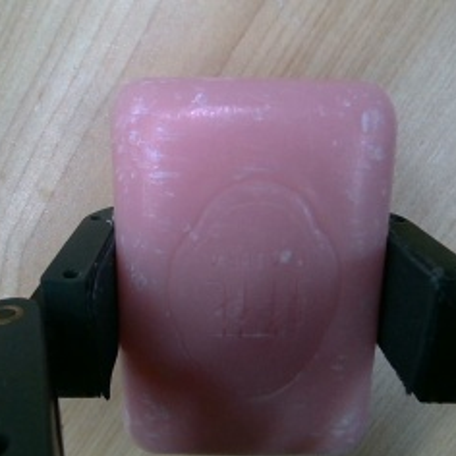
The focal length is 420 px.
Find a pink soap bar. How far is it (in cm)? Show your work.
Pixel: (254, 159)
Endpoints: (118, 266), (381, 266)
Size in the image = 381 − 118 = 263 px
Physical size ≈ 4.5 cm
Distance = focal length × physical size ÷ size in the image = 420 × 4.5 ÷ 263 = 7.2 cm
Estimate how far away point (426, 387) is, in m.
0.069
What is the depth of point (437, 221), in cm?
10.5
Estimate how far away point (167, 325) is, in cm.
7.1
